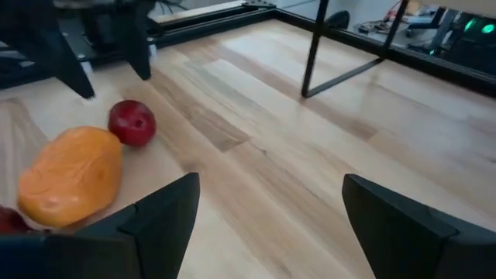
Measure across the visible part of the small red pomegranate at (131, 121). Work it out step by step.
Actual size ≈ 4.8 cm
Opposite edges: (114, 104), (150, 140)
Size in pixels = √((150 − 114)² + (140 − 104)²) = 51 px
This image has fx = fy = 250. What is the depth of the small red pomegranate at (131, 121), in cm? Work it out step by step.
Depth = focal length × actual size / size in pixels = 250 × 4.8 / 51 = 23.5 cm
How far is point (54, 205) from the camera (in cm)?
16.6
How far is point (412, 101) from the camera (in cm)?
33.7
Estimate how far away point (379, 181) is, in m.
0.234
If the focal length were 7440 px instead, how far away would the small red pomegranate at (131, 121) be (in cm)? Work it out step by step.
Depth = focal length × actual size / size in pixels = 7440 × 4.8 / 51 = 700.2 cm
